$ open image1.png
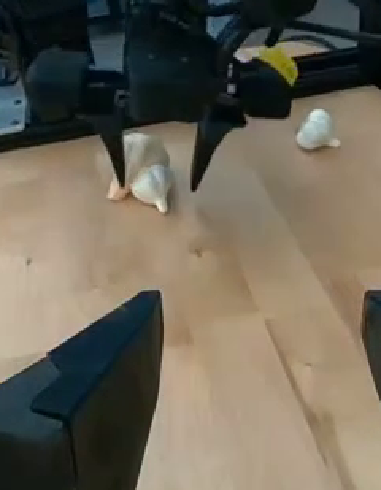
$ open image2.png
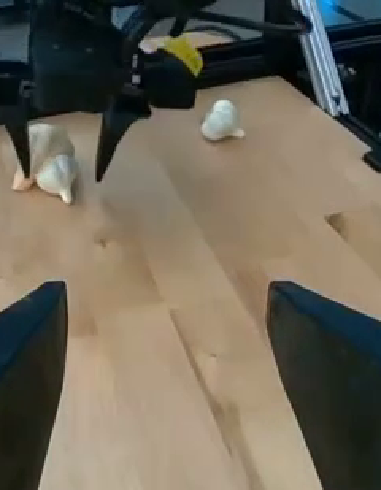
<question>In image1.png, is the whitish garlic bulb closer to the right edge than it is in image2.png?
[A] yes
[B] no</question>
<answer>[A] yes</answer>
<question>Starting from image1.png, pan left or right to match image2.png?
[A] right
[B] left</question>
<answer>[A] right</answer>
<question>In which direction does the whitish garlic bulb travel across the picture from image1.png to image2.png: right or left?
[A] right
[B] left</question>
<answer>[B] left</answer>
